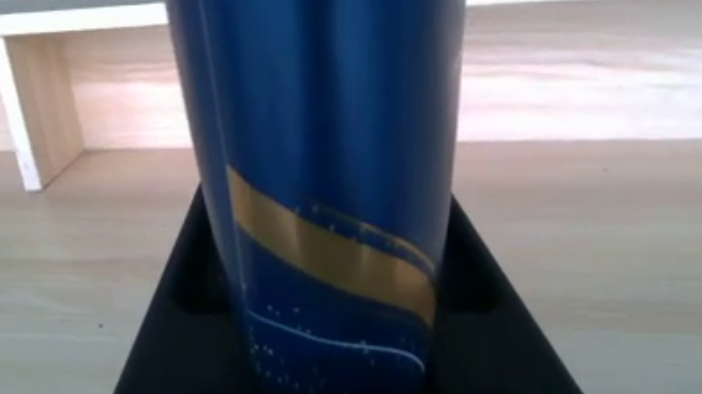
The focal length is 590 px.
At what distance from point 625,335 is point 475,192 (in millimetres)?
168

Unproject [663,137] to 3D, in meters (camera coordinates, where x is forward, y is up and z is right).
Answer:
(0.554, 0.054, 0.272)

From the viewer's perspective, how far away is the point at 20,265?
0.402m

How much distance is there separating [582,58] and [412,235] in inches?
20.04

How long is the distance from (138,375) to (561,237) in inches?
15.64

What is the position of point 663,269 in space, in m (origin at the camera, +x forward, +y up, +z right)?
(0.398, -0.044, 0.193)

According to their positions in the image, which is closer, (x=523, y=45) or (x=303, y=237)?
(x=303, y=237)

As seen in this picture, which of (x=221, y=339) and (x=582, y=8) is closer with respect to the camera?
(x=221, y=339)

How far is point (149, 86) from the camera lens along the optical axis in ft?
1.779

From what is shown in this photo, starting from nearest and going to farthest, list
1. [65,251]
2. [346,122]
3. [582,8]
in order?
[346,122], [65,251], [582,8]

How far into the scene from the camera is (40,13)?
44.0 centimetres

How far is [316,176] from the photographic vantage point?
0.056 m

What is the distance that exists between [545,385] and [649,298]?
0.337 metres

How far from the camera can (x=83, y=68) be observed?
1.752 feet

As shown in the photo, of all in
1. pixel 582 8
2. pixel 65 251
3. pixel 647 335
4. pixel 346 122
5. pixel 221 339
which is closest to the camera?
pixel 346 122

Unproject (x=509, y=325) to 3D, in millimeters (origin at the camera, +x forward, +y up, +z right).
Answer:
(82, -17, 21)

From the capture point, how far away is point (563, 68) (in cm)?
52.6

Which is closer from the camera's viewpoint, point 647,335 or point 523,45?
point 647,335

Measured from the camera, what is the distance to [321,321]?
0.209 feet

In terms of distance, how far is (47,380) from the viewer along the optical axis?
0.306 meters

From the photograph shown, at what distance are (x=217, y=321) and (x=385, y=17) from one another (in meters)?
0.048

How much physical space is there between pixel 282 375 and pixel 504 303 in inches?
1.35

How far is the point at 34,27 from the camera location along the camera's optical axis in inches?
17.59
